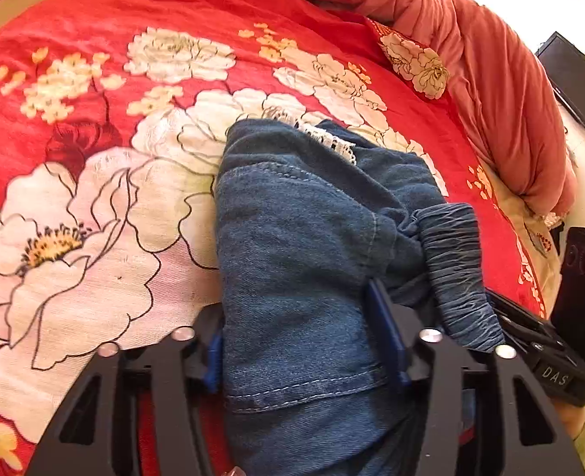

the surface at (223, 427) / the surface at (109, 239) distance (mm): 90
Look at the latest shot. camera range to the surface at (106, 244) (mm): 96
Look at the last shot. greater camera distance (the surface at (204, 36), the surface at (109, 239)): surface at (204, 36)
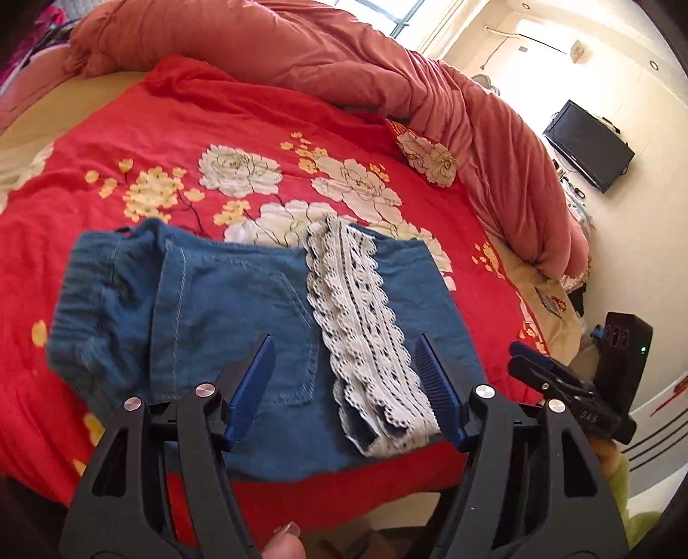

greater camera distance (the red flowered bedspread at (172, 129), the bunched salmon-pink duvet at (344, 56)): bunched salmon-pink duvet
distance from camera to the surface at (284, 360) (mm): 161
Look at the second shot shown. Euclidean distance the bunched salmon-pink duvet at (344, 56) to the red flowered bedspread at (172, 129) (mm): 451
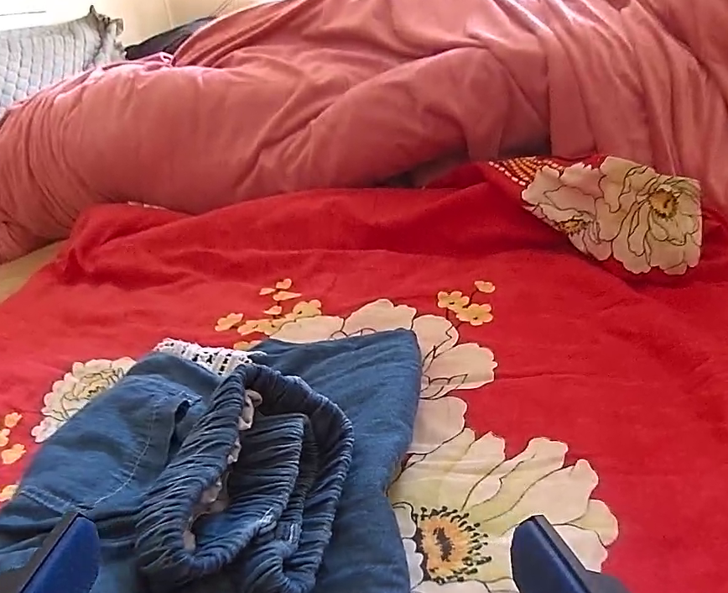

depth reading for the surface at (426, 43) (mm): 541
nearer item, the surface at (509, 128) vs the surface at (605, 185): surface at (605, 185)
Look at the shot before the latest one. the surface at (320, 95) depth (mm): 477
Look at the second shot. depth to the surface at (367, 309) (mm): 207
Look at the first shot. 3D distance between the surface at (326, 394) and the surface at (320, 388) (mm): 3
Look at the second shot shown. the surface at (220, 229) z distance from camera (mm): 223
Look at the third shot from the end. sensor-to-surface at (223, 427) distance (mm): 80
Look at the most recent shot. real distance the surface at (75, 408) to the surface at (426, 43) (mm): 515
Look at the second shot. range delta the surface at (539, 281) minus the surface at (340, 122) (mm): 175
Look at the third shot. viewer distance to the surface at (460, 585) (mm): 178
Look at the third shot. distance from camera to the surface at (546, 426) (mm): 259
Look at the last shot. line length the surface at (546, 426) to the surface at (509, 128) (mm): 325
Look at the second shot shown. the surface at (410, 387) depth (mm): 177
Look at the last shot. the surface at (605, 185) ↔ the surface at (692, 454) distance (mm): 227
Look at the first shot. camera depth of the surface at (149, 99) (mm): 150
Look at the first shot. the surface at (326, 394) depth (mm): 78
